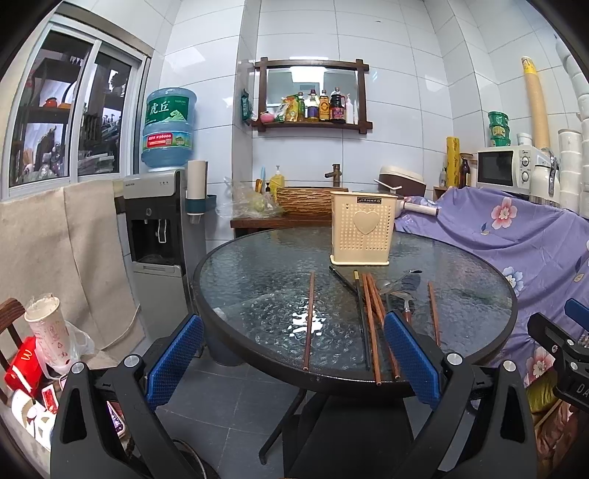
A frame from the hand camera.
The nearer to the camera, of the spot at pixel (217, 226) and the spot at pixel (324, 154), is the spot at pixel (217, 226).
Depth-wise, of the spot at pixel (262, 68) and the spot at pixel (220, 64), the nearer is the spot at pixel (220, 64).
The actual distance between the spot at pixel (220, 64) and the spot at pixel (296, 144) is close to 0.7 m.
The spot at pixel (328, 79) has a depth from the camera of 1.2 m.
